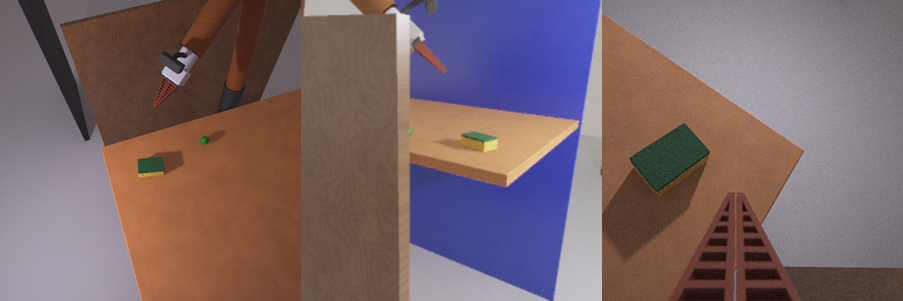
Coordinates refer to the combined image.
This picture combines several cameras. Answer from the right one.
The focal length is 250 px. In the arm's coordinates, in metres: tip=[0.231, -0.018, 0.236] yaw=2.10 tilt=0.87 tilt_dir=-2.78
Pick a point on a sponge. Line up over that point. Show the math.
Sponge: pixel (670, 159)
Spot straight below the gripper: (704, 236)
Offset right in the picture ~ -0.054 m
Offset up in the picture ~ 0.092 m
Picture right, in the arm's axes = (cos(yaw), sin(yaw)) = (cos(2.10), sin(2.10)) = (-0.505, 0.863)
Picture up, in the arm's axes = (-sin(yaw), cos(yaw)) = (-0.863, -0.505)
Move = offset right * picture right + offset up * picture up = -0.054 * (-0.505, 0.863) + 0.092 * (-0.863, -0.505) = (-0.052, -0.093) m
New position = tip + move = (0.231, -0.018) + (-0.052, -0.093) = (0.179, -0.111) m
Distance to move = sqrt((-0.052)**2 + (-0.093)**2) = 0.107 m
Lined up to begin with (within 0.02 m)? 0.107 >= 0.02, so no
